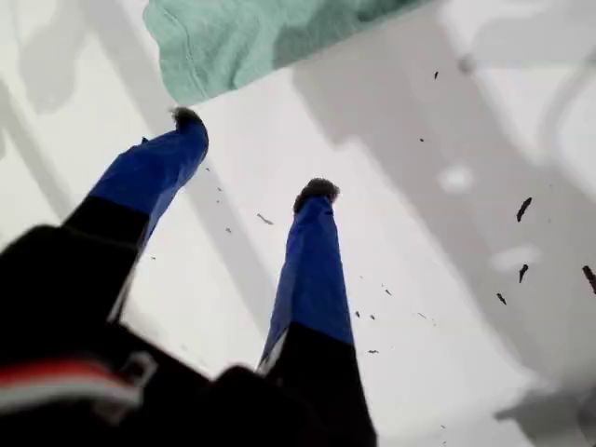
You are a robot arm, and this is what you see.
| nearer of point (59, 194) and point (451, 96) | point (451, 96) |
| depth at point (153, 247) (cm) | 32.9 |
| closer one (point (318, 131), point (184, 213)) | point (318, 131) |
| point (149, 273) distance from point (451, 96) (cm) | 25.4 |
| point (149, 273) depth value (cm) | 34.6 |
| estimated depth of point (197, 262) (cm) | 31.1 |
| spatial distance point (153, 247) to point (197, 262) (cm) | 4.1 |
